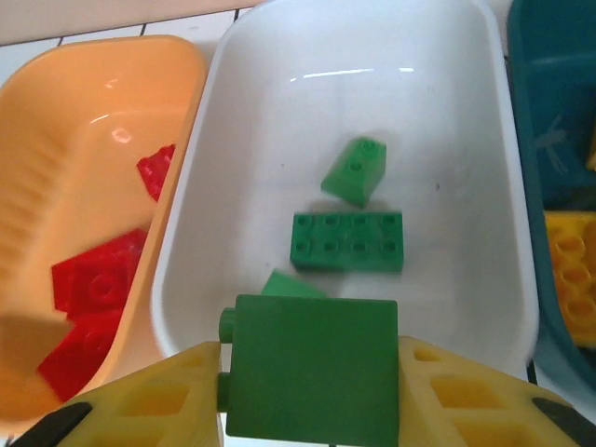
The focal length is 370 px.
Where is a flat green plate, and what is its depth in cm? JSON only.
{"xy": [346, 242], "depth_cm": 20.8}
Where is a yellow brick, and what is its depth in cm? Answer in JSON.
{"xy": [570, 270], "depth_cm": 17.8}
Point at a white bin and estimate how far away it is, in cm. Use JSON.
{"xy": [279, 112], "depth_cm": 28.0}
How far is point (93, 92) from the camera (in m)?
0.293
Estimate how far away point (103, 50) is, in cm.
26.3
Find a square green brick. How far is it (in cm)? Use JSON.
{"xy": [312, 368], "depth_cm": 7.7}
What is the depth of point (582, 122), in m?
0.228
